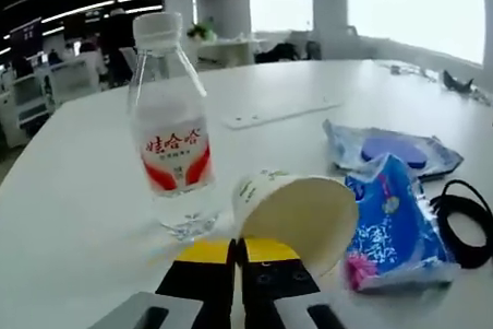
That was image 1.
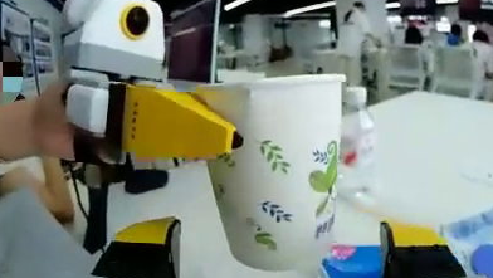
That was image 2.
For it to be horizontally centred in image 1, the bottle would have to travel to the right.
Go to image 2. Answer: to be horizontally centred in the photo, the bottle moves left.
